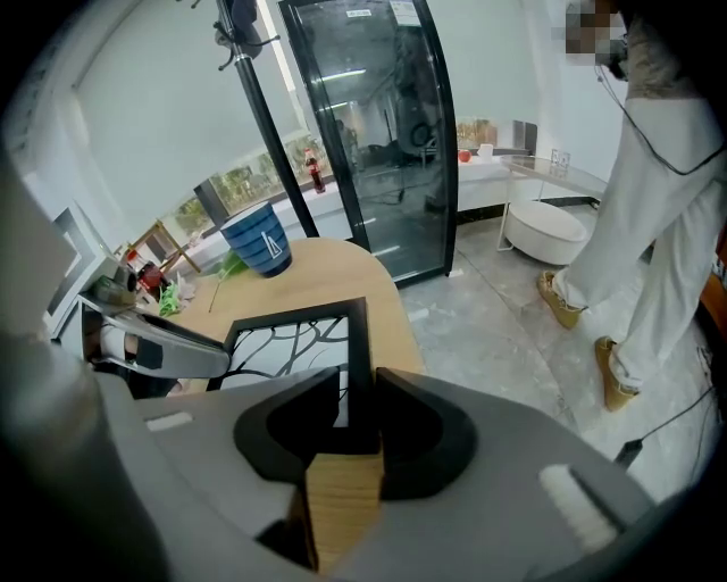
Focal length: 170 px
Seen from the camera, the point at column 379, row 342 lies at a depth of 12.2 cm.
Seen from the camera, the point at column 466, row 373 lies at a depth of 42.8 cm.
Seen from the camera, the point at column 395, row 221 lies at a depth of 52.2 cm.
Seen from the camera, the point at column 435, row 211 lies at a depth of 51.4 cm.
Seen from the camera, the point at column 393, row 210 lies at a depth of 49.9 cm.
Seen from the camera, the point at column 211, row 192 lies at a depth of 88.9 cm.
